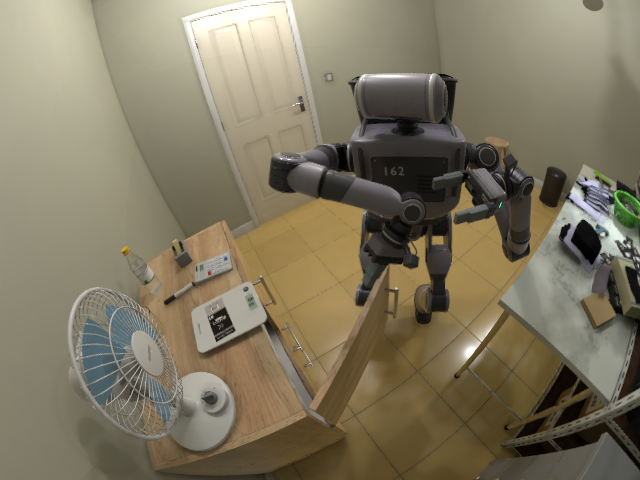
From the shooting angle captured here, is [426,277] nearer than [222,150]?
Yes

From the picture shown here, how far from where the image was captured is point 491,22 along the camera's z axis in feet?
4.700

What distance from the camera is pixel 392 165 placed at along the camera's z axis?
0.662 m

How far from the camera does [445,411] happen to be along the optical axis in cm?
91.1

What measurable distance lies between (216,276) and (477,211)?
30.63 inches

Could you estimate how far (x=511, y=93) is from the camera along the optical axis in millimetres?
1791

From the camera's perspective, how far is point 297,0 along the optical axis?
1.384 m

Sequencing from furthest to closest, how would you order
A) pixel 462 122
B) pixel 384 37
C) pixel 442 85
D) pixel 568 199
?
pixel 462 122 > pixel 384 37 > pixel 568 199 > pixel 442 85

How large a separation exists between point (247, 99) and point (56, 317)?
6.383ft

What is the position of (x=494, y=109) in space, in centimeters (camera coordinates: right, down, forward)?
(204.7, -153.1, 210.4)

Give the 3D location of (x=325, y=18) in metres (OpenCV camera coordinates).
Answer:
(0.049, -1.975, 1.578)

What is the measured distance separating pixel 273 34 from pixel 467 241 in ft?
7.573

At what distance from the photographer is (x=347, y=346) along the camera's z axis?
0.534 m

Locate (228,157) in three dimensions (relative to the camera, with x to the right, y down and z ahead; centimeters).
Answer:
(-77.0, -69.5, 190.4)

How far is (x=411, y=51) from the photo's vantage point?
211.5 centimetres

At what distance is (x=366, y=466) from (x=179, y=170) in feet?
7.664

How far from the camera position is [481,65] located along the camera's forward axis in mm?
1907

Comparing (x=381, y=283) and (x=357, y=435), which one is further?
(x=357, y=435)

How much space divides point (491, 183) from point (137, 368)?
0.734 meters

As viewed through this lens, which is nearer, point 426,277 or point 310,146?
point 426,277

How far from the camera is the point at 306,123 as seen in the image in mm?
2095

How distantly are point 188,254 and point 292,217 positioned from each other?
1600 mm

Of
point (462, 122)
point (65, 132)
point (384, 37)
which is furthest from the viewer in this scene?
point (462, 122)
